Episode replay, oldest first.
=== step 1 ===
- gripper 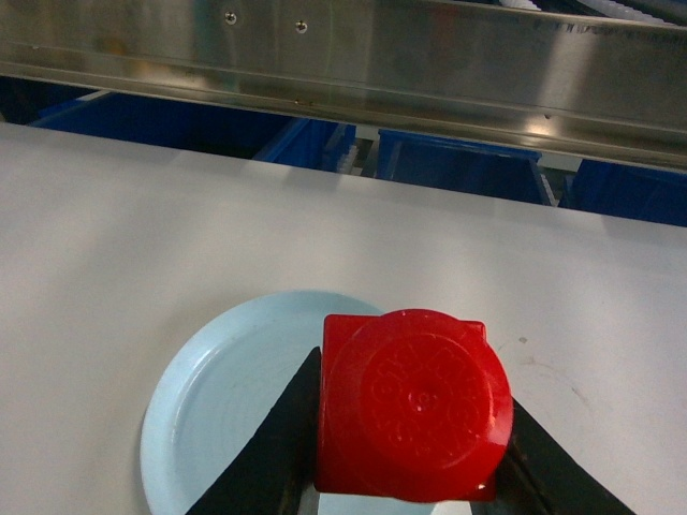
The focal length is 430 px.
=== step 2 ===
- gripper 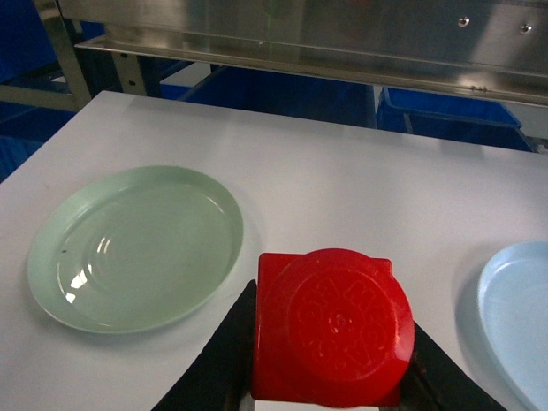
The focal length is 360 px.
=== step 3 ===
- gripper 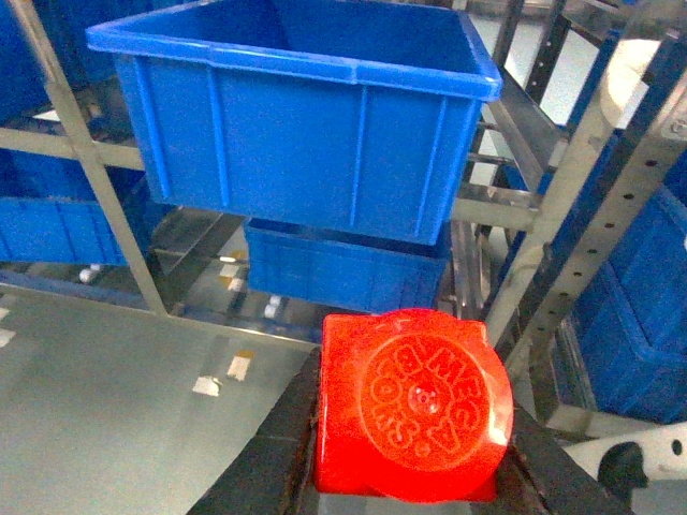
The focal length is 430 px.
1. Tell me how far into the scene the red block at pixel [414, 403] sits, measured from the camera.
7.1 centimeters
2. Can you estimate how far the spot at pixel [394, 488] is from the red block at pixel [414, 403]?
1.4 centimeters
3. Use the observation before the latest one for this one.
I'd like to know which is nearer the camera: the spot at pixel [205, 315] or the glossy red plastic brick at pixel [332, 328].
the glossy red plastic brick at pixel [332, 328]
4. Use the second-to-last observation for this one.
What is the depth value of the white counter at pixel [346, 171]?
42.0 centimeters
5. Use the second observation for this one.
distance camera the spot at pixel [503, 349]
26.7 centimeters
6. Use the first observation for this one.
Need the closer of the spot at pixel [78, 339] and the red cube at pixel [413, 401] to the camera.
the red cube at pixel [413, 401]
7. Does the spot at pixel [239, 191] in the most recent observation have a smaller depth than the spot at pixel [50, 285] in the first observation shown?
no
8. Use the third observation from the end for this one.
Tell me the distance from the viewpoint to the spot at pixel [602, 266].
38.4 centimeters
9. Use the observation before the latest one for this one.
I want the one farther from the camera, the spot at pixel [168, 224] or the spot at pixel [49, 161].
the spot at pixel [49, 161]
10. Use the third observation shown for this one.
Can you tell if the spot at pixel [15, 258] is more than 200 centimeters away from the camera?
no
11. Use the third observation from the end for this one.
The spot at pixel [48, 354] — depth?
29.6 centimeters
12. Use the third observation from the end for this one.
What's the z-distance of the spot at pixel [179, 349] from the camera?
30.4 centimeters
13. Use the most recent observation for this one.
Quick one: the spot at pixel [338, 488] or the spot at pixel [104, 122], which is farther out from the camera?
the spot at pixel [104, 122]
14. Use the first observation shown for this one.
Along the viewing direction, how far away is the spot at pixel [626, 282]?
37.1 centimeters
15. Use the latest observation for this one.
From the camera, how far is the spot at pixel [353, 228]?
44.7 centimeters
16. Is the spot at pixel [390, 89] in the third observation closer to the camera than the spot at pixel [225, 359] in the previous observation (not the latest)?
no
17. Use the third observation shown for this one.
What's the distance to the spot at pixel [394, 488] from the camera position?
6.9 centimeters
